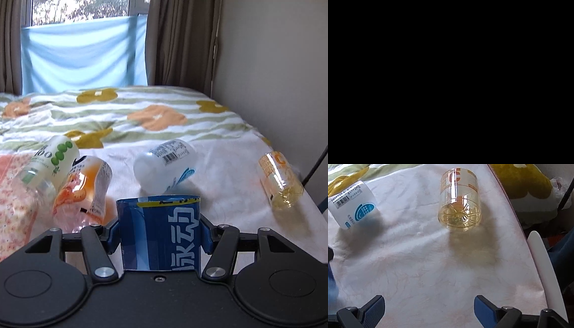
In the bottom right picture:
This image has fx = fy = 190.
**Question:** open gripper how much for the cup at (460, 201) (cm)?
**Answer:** approx. 5.4 cm

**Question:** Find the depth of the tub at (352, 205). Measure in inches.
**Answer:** approx. 10.8 in

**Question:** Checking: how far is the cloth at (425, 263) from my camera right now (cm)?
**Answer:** approx. 25.0 cm

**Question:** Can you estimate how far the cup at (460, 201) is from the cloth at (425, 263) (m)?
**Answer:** approx. 0.094 m

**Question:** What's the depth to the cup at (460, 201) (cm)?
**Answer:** approx. 22.6 cm

